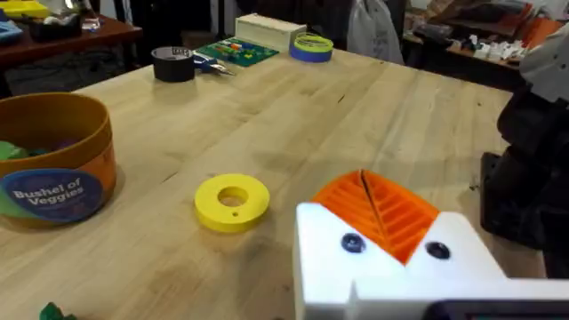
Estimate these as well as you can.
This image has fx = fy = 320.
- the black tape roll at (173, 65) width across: 77 millimetres.
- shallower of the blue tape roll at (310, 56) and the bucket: The bucket.
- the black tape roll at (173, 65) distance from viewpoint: 656 millimetres.
